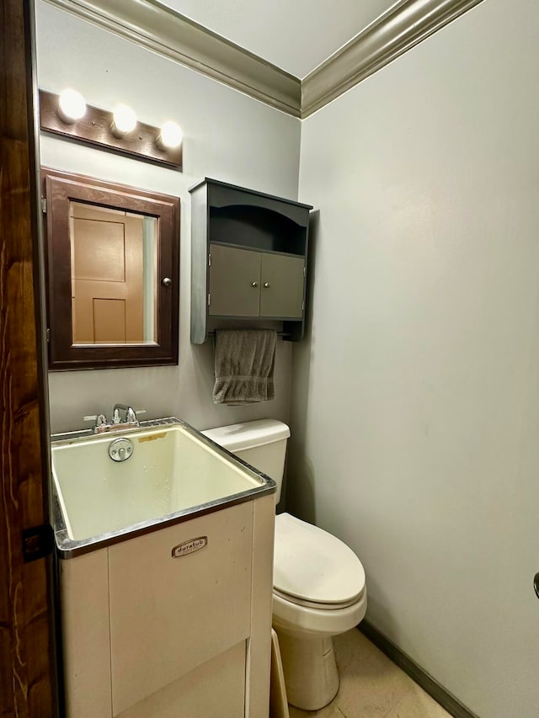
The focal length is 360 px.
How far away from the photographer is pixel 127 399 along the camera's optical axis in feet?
4.83

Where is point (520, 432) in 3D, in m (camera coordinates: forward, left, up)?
(1.06, -0.73, -0.21)

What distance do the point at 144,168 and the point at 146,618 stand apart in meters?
1.47

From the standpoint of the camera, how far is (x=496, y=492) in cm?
112

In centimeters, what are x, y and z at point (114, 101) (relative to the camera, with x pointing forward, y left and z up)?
(133, 57, 94)

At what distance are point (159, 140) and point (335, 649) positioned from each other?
2173 millimetres

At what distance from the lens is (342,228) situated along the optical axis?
1.61m

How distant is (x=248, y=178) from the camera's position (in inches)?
66.1

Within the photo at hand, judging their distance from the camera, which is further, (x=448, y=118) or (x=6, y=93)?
(x=448, y=118)

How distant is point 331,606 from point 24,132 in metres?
1.38

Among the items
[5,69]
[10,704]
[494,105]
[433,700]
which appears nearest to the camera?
[5,69]

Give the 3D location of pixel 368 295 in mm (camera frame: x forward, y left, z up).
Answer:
(1496, -408, 260)

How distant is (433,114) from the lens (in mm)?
1238

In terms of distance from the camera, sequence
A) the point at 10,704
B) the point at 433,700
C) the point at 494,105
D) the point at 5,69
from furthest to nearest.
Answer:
the point at 433,700 → the point at 494,105 → the point at 10,704 → the point at 5,69

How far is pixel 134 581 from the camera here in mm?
812

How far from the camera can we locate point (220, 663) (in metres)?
0.98

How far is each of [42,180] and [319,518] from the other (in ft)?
5.98

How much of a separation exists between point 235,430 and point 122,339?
0.64 m

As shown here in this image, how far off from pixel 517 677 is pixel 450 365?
935 mm

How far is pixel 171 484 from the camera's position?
141 centimetres

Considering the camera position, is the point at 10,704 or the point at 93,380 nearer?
the point at 10,704

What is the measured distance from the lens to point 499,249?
1.08 metres

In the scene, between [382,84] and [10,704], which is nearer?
[10,704]
